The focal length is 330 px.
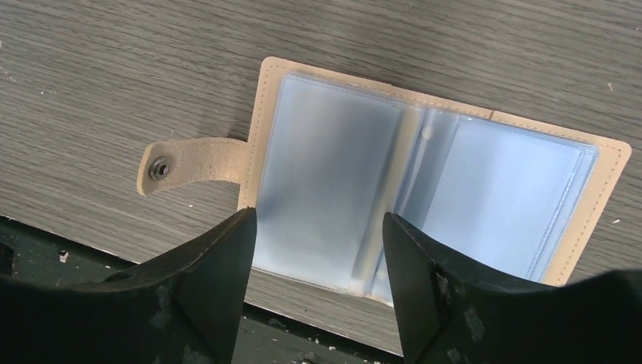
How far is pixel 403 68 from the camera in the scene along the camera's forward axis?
0.140 metres

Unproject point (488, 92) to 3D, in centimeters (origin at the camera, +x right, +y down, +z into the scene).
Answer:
(7.0, -3.8, 13.8)

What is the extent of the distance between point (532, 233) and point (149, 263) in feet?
0.493

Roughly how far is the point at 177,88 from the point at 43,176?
0.100m

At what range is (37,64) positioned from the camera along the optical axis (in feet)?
0.539

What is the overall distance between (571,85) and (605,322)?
13.1 centimetres

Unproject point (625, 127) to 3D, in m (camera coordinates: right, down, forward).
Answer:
(0.125, -0.023, 0.133)

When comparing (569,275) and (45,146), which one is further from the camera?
(45,146)

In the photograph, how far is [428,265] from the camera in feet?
0.281

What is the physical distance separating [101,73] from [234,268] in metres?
0.124

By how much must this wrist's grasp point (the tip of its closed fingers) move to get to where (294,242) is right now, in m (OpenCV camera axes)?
(-0.012, 0.013, 0.018)

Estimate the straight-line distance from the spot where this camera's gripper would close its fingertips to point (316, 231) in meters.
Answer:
0.016

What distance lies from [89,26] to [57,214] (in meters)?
0.107

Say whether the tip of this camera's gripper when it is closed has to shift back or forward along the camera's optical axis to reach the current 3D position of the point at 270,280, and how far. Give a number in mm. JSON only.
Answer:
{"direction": "forward", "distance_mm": 29}

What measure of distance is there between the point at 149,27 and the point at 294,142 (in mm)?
86

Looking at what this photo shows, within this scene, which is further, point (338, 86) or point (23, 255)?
point (23, 255)

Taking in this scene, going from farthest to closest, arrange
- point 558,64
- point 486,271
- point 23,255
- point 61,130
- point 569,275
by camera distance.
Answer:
point 23,255 → point 61,130 → point 569,275 → point 558,64 → point 486,271

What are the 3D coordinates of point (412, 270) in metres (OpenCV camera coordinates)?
(0.027, 0.026, 0.099)

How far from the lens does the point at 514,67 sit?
0.134 m

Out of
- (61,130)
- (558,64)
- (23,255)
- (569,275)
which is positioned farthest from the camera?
(23,255)

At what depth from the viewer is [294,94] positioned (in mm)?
148

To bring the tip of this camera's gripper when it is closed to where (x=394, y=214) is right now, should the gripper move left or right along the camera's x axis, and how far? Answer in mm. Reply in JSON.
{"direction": "right", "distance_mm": 34}

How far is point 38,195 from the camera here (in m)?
0.186

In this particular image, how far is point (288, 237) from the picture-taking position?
0.167 metres

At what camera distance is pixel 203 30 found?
148 mm

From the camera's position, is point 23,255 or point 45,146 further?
point 23,255

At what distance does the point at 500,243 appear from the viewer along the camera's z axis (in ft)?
0.481
